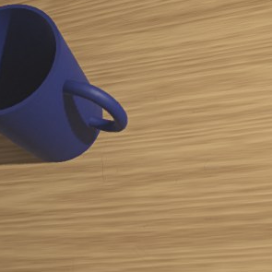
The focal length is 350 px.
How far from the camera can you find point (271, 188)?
0.274 m

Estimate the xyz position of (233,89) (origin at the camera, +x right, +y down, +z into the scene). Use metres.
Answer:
(0.082, -0.039, 0.304)

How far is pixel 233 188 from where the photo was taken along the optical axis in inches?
10.95

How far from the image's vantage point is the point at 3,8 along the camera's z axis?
229 mm

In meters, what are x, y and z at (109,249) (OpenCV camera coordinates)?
(-0.021, 0.089, 0.276)

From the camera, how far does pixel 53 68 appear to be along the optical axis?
207 mm

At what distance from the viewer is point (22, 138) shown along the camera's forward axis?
9.59 inches

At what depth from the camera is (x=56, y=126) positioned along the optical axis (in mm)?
244

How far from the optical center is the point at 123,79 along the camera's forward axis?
0.323 meters

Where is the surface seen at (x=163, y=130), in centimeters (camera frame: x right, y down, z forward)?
(2.3, -0.5, 30.2)

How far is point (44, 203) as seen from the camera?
0.296m

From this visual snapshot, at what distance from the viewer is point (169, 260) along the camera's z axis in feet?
0.878
